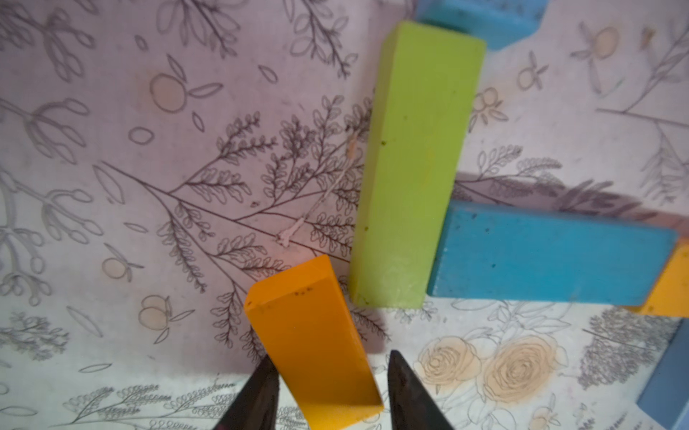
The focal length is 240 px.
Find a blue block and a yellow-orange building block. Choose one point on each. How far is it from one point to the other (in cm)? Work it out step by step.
Blue block: at (510, 253), depth ≈ 7.7 cm
Yellow-orange building block: at (295, 306), depth ≈ 7.1 cm
Offset across the image ≈ 7.0 cm
Depth offset = 7.7 - 7.1 = 0.6 cm
Total distance = sqrt(offset across the image^2 + depth offset^2) = sqrt(7.0^2 + 0.6^2) = 7.0 cm
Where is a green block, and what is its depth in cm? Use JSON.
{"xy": [429, 66], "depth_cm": 6.0}
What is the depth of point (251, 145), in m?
0.070
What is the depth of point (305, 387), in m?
0.080
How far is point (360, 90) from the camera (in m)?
0.069
